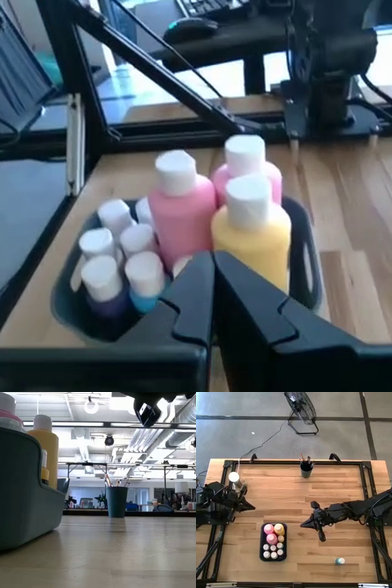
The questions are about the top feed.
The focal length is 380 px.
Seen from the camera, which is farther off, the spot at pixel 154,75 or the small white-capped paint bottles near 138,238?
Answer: the spot at pixel 154,75
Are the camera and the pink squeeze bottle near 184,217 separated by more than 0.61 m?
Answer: no
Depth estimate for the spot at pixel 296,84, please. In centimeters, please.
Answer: 65.8 cm
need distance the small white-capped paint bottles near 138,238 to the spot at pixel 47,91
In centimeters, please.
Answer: 313.3 cm
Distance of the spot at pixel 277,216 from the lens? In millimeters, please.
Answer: 233 mm
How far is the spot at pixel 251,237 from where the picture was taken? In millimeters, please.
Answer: 226 mm
